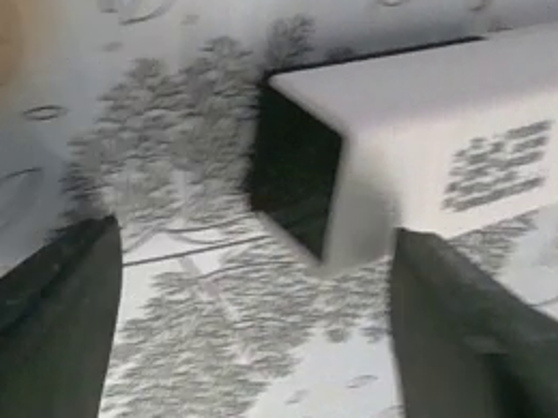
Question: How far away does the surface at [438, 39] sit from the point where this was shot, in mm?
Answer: 177 mm

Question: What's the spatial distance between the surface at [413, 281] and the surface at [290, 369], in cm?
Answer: 7.3 cm

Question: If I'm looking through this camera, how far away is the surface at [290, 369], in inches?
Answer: 8.0 in

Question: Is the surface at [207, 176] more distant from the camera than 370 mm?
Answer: No

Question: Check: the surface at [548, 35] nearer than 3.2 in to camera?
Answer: No

